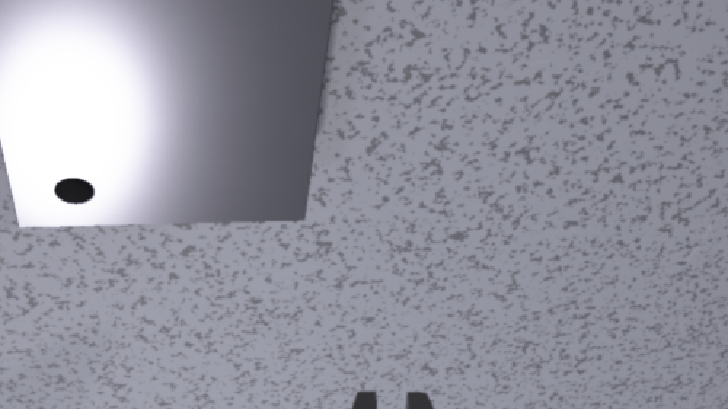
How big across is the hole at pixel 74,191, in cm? approx. 1 cm
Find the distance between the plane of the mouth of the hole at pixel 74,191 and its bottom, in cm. approx. 1 cm
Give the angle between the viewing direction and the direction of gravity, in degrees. approx. 48°
